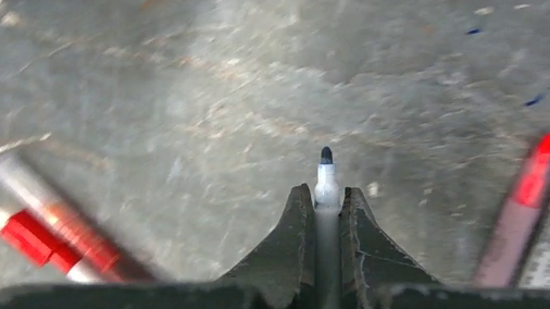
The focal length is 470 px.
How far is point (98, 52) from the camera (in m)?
0.19
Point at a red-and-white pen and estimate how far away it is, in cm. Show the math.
Location: (26, 235)
Edges: (35, 264), (57, 237)
Apparent span = √((57 − 35)² + (264 − 237)²) = 35 px
Physical span ≈ 1.5 cm
Depth = focal length × physical span / apparent span = 470 × 1.5 / 35 = 20.1 cm
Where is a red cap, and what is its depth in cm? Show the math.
Location: (533, 181)
Edges: (524, 205), (548, 133)
Apparent span = √((548 − 524)² + (205 − 133)²) = 76 px
Physical span ≈ 2.6 cm
Depth = focal length × physical span / apparent span = 470 × 2.6 / 76 = 16.1 cm
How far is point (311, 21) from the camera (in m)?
0.17
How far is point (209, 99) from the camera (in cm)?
18.2
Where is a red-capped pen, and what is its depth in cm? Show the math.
Location: (520, 213)
Edges: (504, 205), (537, 218)
Apparent span = √((537 − 504)² + (218 − 205)²) = 35 px
Physical span ≈ 1.2 cm
Depth = focal length × physical span / apparent span = 470 × 1.2 / 35 = 16.1 cm
